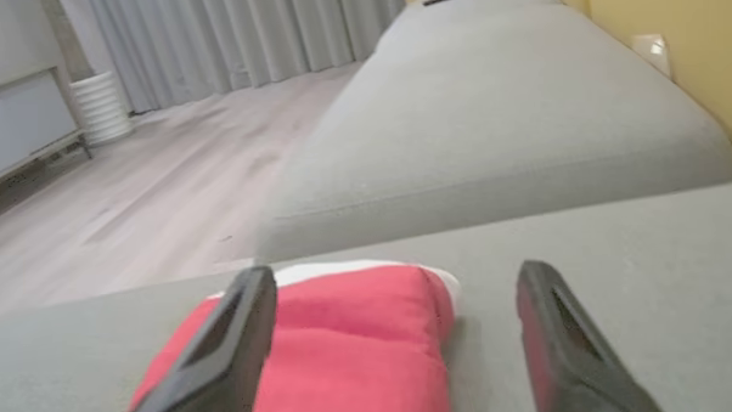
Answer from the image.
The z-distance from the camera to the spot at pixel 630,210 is 0.41m.
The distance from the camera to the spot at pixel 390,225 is 0.67m.
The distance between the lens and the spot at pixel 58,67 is 3.13m.
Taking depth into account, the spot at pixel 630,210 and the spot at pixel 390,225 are 0.30m apart.
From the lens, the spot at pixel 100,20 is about 4.10m away.
